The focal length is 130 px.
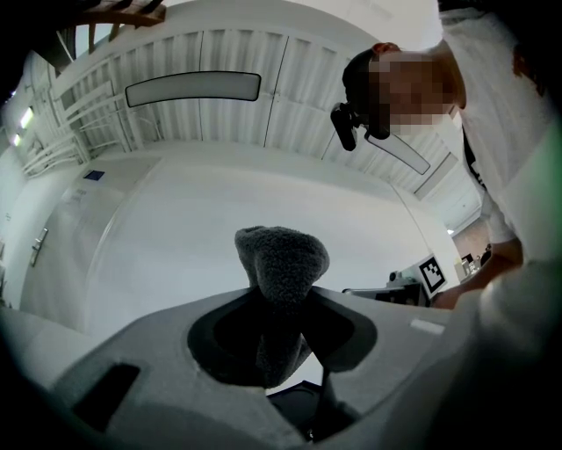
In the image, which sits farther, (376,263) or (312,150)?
(312,150)

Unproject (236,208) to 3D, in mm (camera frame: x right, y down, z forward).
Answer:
(-287, -94, 846)

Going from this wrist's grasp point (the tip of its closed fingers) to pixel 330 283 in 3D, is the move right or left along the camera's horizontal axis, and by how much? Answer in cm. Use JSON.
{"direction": "right", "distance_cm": 27.6}

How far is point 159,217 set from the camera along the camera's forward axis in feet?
2.20

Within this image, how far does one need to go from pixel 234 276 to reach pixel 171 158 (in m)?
1.32

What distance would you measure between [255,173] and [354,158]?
1.41 m

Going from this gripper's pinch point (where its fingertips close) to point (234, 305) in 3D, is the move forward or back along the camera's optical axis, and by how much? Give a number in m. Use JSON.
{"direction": "back", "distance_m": 0.037}

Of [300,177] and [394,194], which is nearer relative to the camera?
[300,177]

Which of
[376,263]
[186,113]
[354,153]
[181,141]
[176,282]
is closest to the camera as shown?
[176,282]

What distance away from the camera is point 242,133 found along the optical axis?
1.33 m

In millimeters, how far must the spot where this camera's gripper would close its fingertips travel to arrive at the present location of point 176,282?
692

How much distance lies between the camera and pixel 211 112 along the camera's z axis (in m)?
1.09

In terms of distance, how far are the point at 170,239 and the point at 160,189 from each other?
1.602 feet

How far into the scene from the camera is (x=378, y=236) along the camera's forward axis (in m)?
0.99

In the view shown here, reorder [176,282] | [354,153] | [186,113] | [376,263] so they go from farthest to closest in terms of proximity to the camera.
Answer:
[354,153], [186,113], [376,263], [176,282]

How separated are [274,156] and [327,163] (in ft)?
2.32

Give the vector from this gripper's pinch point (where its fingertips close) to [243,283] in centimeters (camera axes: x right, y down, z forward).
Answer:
(-18.5, 24.0, 48.7)

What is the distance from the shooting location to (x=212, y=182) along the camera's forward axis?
939 mm

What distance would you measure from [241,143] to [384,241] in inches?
71.61

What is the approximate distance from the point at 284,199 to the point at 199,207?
60.2cm

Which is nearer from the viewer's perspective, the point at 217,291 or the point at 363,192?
the point at 217,291

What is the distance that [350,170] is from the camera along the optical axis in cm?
165.4

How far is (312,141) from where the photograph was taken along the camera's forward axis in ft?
4.73

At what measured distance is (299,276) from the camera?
0.09 m

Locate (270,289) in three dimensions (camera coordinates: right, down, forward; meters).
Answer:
(-0.007, 0.047, 0.088)

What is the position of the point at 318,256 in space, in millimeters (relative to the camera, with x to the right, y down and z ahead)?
(28, 25, 95)

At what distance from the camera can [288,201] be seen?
3.232ft
